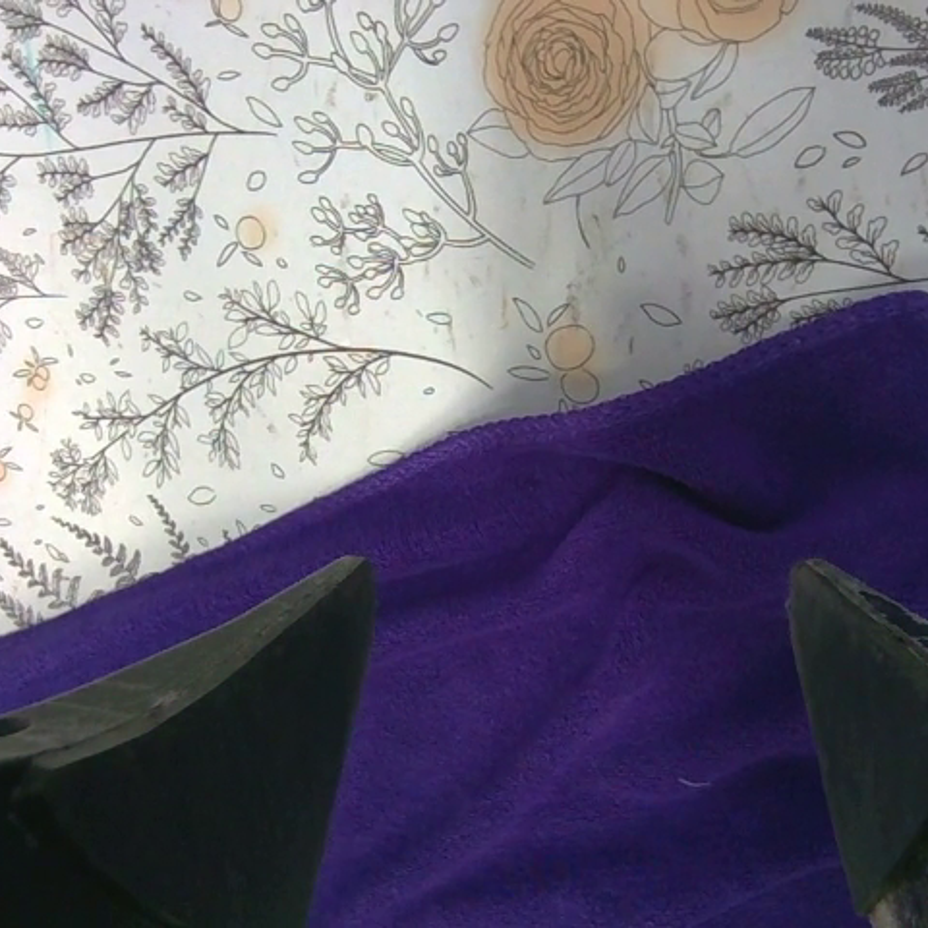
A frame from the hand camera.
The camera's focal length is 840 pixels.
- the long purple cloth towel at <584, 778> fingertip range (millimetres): 108
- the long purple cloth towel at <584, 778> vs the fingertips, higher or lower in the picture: lower
